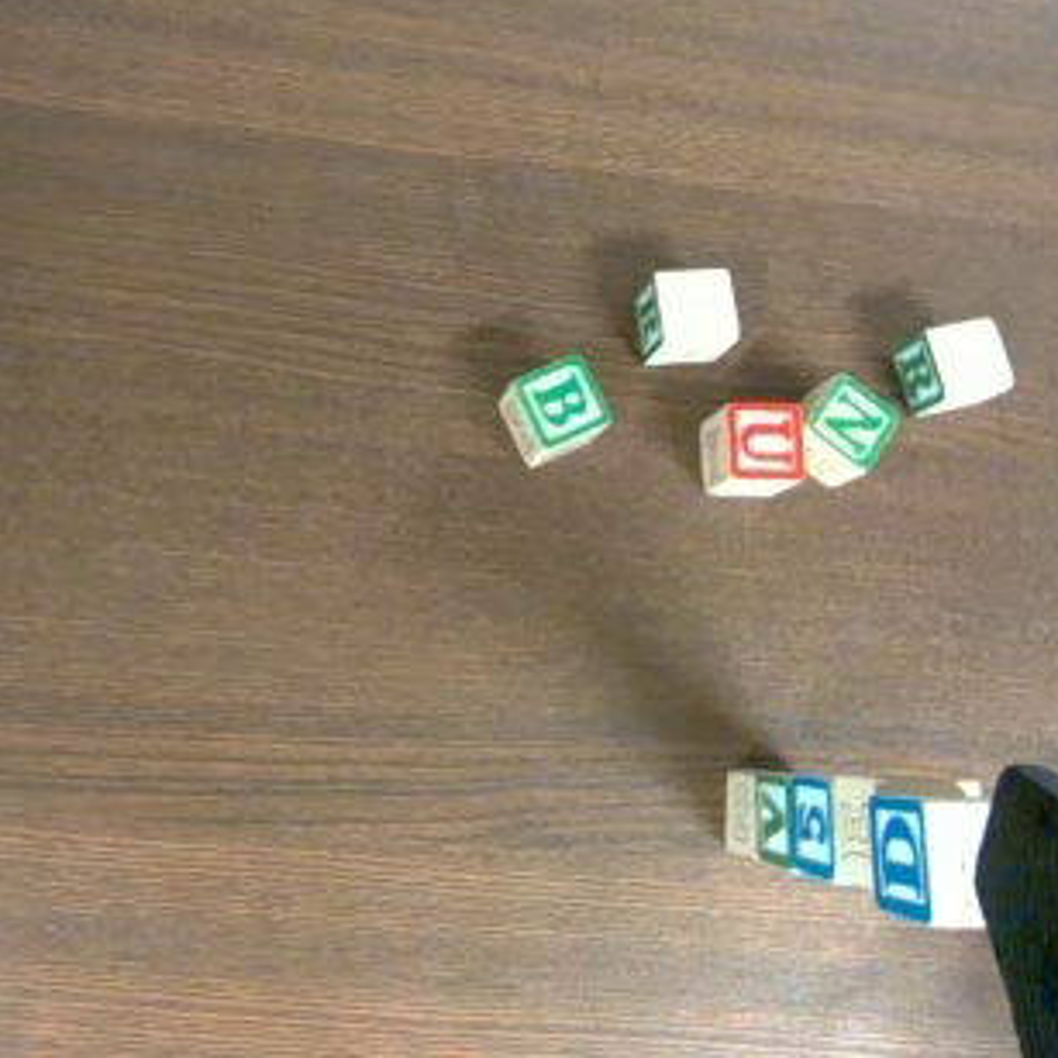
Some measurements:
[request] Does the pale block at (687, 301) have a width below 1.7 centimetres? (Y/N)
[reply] N
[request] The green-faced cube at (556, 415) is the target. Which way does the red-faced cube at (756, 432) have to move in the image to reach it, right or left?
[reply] left
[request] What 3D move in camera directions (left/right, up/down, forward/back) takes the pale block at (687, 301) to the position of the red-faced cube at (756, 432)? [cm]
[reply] 2.4 centimetres to the right / 5.1 centimetres down / 1.0 centimetres back
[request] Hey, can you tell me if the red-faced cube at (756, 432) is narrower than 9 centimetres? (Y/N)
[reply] Y
